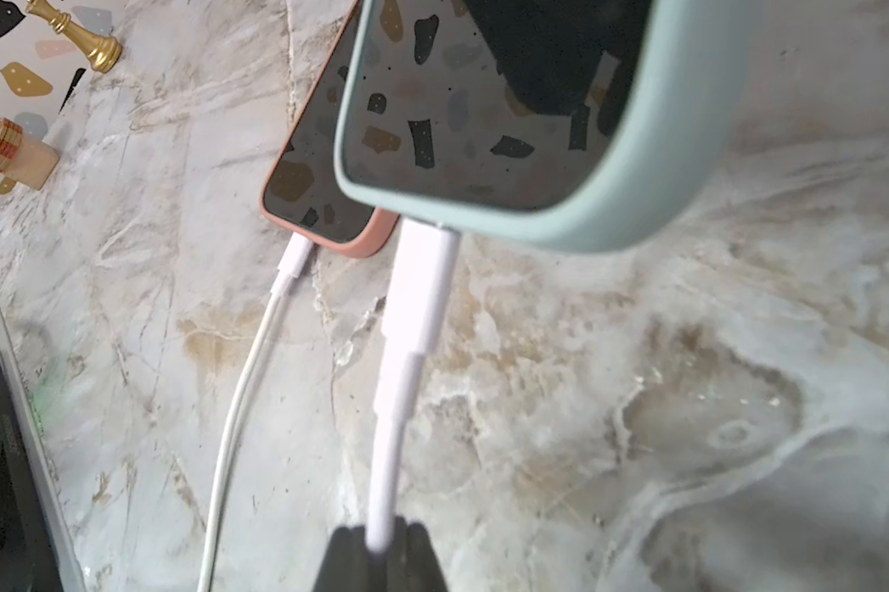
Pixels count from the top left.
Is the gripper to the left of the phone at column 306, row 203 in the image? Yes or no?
No.
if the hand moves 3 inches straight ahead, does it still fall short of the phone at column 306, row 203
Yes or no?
Yes.
